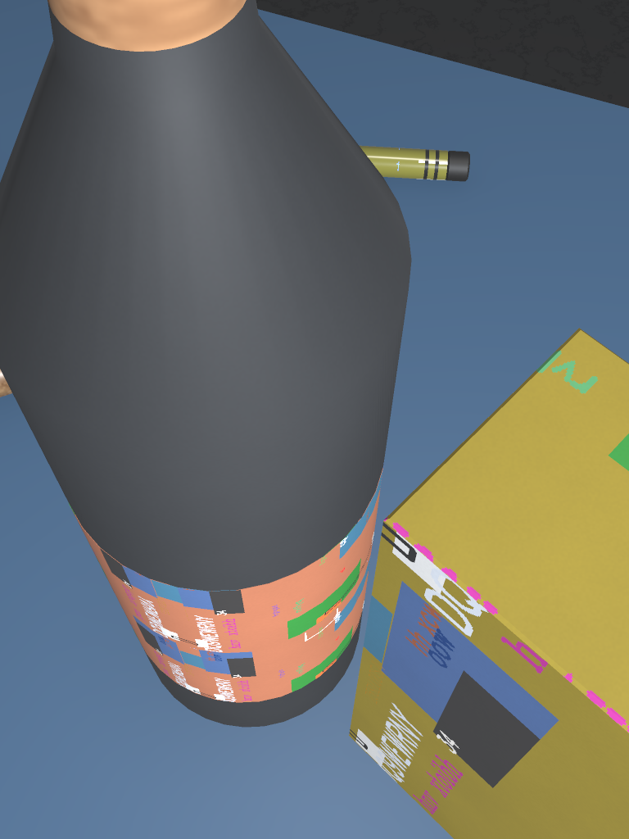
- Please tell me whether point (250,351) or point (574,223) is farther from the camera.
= point (574,223)
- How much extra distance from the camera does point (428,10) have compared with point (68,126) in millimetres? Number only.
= 1436
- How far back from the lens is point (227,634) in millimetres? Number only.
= 277
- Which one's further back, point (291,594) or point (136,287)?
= point (291,594)
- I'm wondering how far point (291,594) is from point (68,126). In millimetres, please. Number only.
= 145
